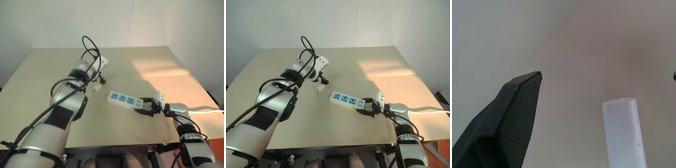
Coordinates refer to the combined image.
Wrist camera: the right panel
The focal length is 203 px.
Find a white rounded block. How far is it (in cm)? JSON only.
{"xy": [624, 137], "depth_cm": 12.4}
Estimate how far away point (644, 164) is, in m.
0.121
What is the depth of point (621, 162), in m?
0.124
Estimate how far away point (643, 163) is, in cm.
12.1
